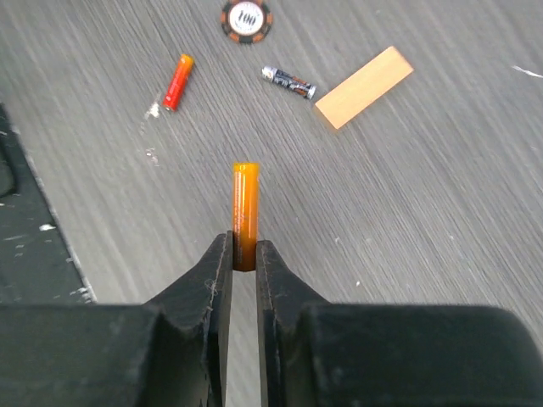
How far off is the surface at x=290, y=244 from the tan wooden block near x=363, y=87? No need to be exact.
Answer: Around 0.13m
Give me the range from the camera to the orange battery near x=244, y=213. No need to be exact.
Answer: Around 0.14m
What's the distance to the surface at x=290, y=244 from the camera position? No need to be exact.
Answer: Around 0.27m
